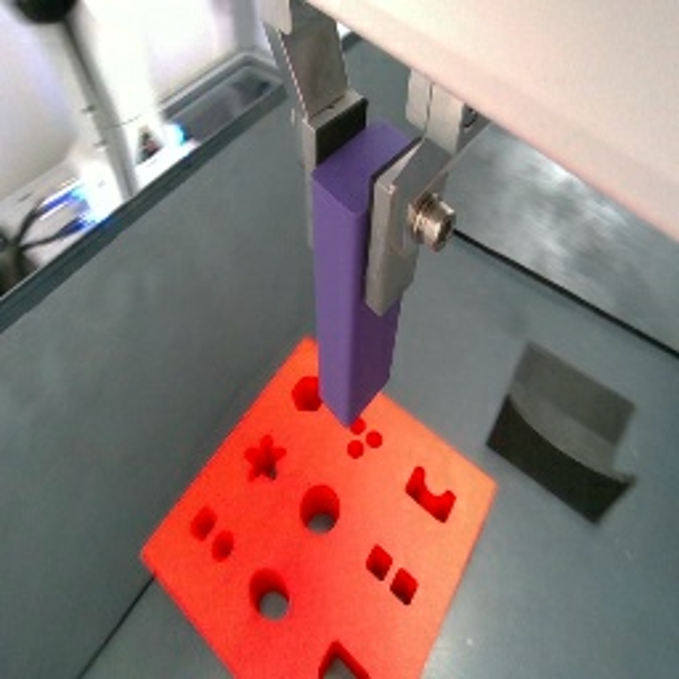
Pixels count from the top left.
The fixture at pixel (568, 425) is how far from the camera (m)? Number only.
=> 0.463
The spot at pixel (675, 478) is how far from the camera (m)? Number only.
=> 0.439
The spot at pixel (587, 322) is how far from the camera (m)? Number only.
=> 0.546
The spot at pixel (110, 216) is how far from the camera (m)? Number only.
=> 0.392
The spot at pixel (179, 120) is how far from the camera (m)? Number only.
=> 0.853
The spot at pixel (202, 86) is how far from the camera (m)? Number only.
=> 0.900
